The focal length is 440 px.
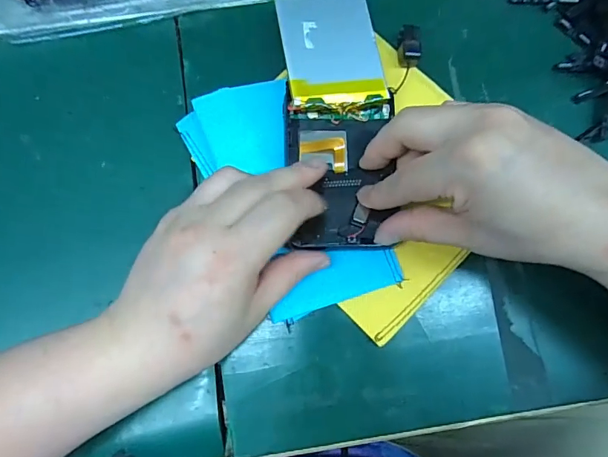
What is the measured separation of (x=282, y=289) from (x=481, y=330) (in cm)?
13.1

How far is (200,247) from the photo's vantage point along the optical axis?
20.7 cm

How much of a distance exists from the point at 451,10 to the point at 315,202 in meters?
0.188

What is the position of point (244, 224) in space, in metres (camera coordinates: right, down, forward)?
(-0.029, -0.002, 0.210)

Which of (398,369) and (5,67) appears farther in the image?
(5,67)

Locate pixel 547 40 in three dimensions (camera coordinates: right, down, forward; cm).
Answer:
(17.3, -13.3, 30.9)

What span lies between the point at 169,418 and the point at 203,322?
94 millimetres

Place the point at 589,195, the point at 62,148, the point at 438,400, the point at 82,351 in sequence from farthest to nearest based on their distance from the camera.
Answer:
1. the point at 62,148
2. the point at 438,400
3. the point at 82,351
4. the point at 589,195

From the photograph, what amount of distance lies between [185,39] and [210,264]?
185 millimetres

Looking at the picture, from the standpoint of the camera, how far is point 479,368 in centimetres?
27.2

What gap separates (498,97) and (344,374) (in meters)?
0.213

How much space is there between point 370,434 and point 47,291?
0.227m

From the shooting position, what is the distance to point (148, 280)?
0.221 m

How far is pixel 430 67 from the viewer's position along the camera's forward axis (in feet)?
0.993

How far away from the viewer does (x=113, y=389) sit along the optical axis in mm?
215

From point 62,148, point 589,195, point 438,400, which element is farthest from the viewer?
point 62,148

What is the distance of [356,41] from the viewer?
0.939 ft

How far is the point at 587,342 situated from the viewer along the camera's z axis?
0.899 feet

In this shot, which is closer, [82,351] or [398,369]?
[82,351]

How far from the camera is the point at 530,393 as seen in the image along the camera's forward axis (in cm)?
27.0

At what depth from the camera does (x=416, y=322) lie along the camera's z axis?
0.275m

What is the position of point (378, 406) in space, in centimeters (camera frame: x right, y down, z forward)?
(4.5, 10.7, 26.2)
